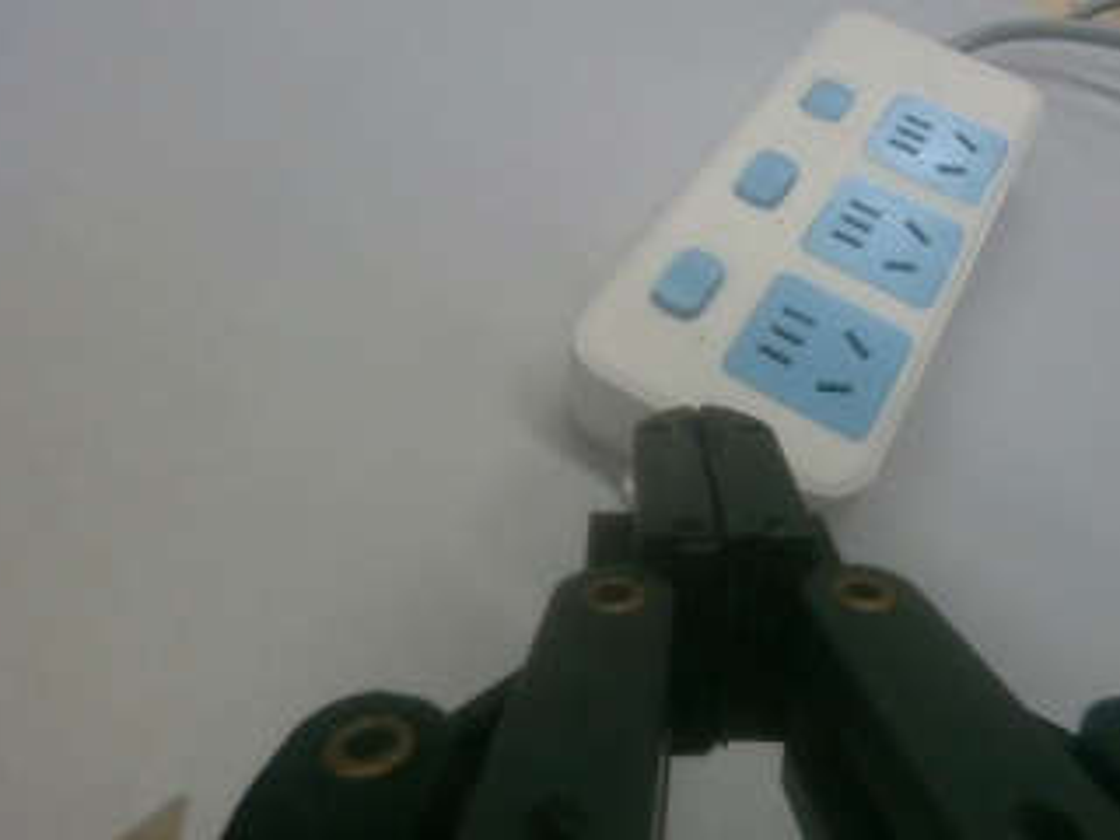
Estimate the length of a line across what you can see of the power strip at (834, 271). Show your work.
Physical size ≈ 6.9 cm
Edge pixels: (680, 199), (943, 323)
Apparent size = √((943 − 680)² + (323 − 199)²) = 291 px
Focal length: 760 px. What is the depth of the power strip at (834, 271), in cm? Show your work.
Depth = focal length × physical size / apparent size = 760 × 6.9 / 291 = 18.0 cm
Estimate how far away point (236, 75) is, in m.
0.23
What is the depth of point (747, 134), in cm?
20.2
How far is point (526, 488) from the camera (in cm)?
17.5
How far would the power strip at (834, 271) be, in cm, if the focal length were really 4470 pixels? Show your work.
Depth = focal length × physical size / apparent size = 4470 × 6.9 / 291 = 106.0 cm
